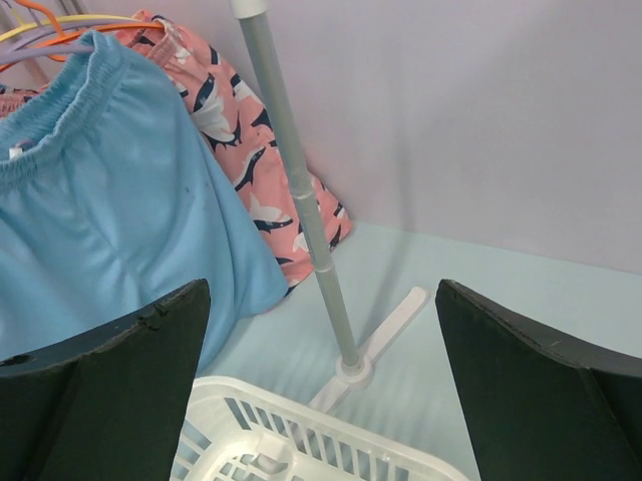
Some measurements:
Query: Compare the depth of point <469, 342> and the shorts near <110, 210>. Which is farther?
Result: the shorts near <110, 210>
Query: Give me the range from the camera to point <255, 435>. Roughly is fine.
Result: around 0.54 m
Query: How far is point <544, 430> from where the picture was taken? Roughly is fine.
Result: around 0.08 m
Query: Say the depth of point <605, 153>. Roughly is fine.
Result: around 0.54 m
Query: How much distance separates the camera from point <78, 297>? Roughly is fine.
Result: around 0.45 m
